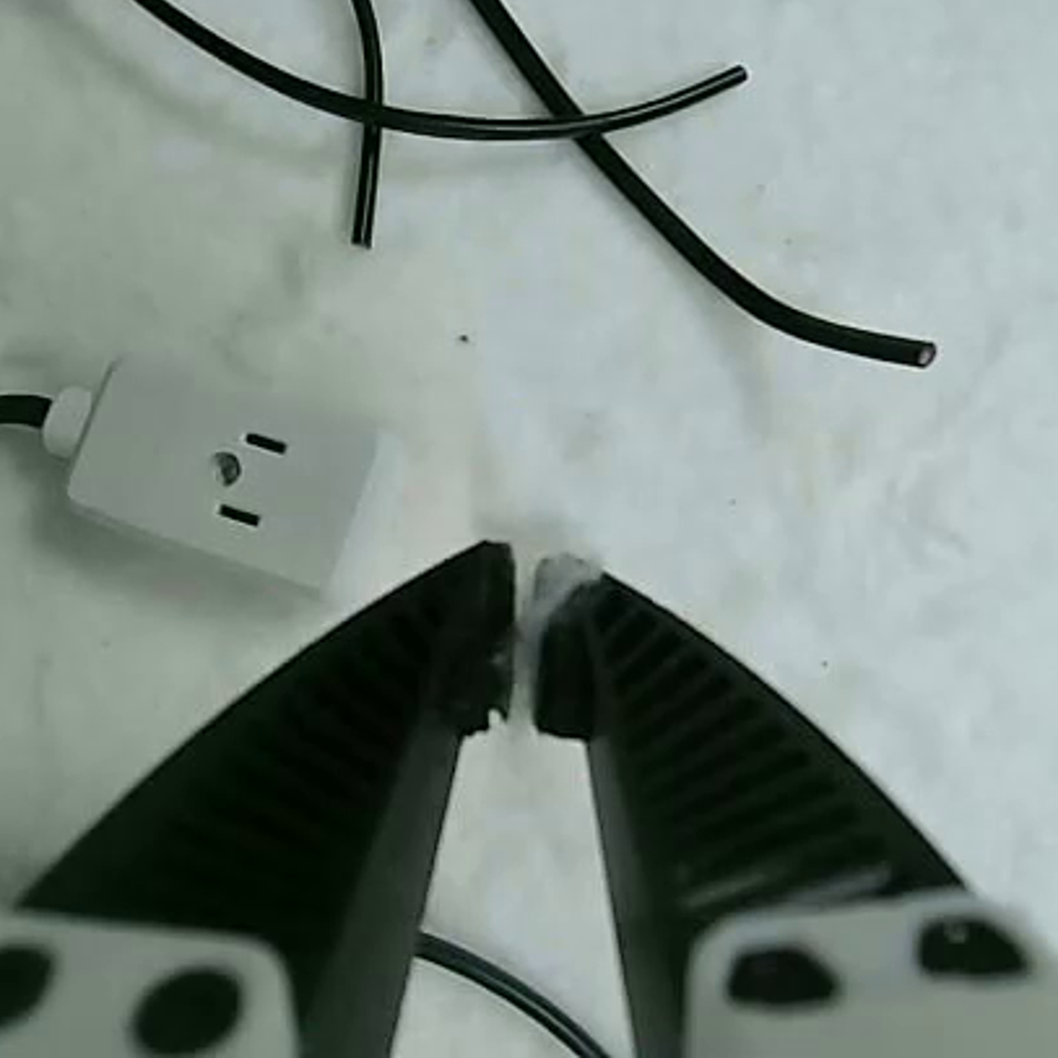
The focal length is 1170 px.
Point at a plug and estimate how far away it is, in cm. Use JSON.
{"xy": [248, 479], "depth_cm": 18.1}
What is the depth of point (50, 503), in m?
0.200
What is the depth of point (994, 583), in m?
0.204
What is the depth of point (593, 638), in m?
0.123
